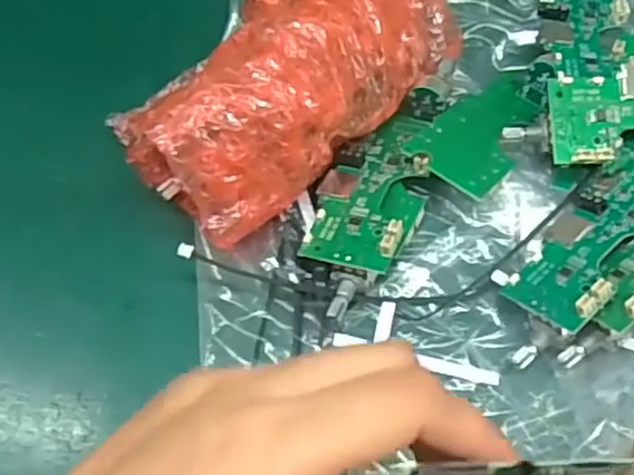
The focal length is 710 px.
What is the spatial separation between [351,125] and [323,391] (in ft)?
0.521

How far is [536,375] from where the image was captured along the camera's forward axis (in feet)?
0.884

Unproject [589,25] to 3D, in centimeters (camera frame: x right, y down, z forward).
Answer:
(12.8, -10.0, 32.7)

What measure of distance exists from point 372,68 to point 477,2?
95 mm

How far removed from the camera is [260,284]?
0.285 m

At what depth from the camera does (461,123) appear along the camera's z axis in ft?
1.007

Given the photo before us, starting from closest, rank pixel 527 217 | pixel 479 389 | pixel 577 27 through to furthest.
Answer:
pixel 479 389, pixel 527 217, pixel 577 27

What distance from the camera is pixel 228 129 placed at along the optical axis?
26.7cm

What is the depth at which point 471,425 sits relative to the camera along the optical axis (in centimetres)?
16.4

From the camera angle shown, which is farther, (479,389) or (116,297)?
(116,297)

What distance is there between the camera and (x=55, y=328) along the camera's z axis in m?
0.290

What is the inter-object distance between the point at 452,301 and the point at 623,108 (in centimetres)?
10.9

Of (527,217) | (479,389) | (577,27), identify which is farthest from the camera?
(577,27)

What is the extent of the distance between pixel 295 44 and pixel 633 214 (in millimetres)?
149

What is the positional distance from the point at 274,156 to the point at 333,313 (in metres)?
0.066

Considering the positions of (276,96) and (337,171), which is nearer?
(276,96)

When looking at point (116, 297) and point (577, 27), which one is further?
point (577, 27)

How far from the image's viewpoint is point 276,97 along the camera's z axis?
27.4cm

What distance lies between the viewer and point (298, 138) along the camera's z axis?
28.5 cm

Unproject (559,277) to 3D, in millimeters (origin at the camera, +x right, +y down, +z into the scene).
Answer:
(93, 15, 268)

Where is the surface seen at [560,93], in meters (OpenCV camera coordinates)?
(0.102, -0.061, 0.292)

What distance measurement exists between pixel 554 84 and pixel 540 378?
0.401 feet

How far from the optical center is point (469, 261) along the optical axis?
0.293m
